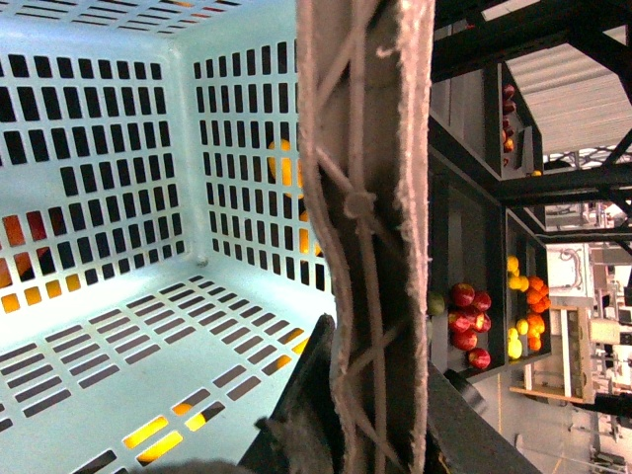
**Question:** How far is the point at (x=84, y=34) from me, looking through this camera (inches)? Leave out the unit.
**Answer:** 10.4

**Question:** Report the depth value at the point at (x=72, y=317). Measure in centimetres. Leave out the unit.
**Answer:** 29.7

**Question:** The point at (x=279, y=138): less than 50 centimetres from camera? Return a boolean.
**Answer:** True

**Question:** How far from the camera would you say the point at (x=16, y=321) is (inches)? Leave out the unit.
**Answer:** 10.6

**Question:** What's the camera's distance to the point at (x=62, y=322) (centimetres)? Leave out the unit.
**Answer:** 29.2

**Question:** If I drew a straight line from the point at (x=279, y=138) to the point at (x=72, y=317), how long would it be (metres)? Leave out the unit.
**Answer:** 0.207

